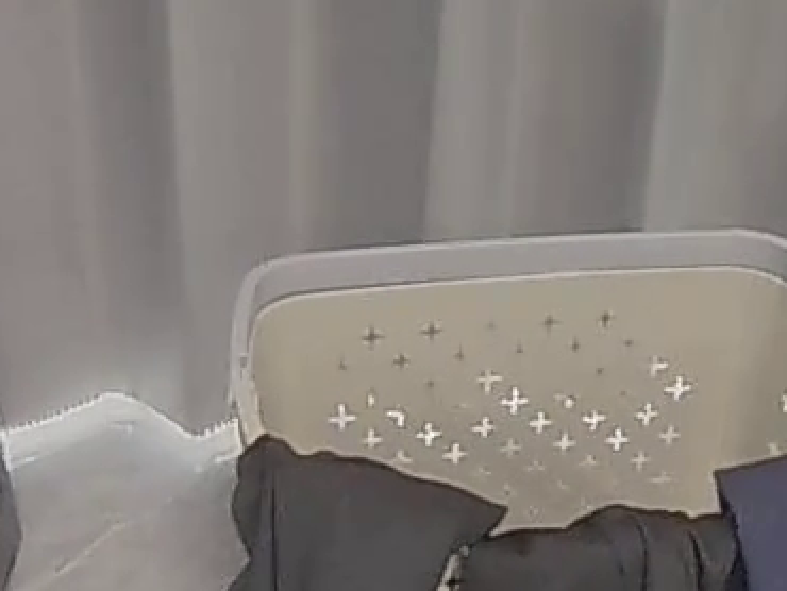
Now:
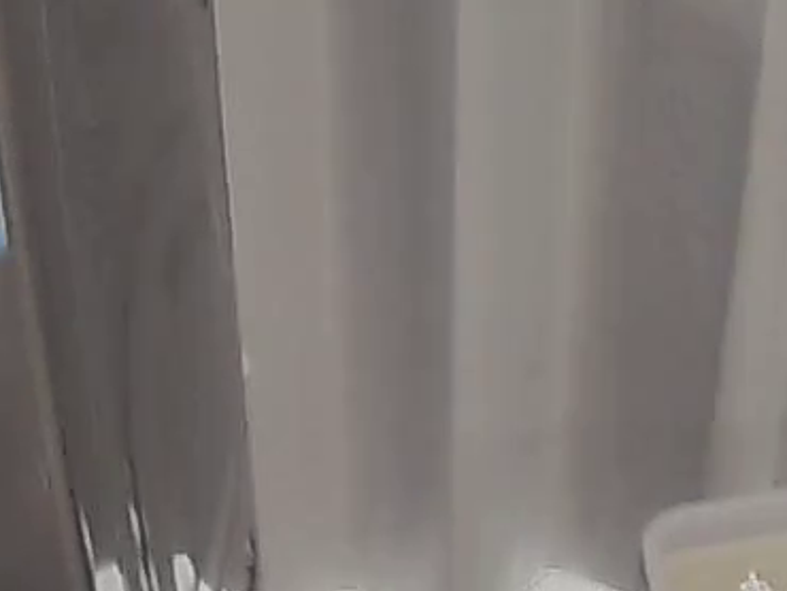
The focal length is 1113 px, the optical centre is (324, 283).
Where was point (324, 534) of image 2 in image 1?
[84, 330]
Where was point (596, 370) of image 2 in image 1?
[328, 177]
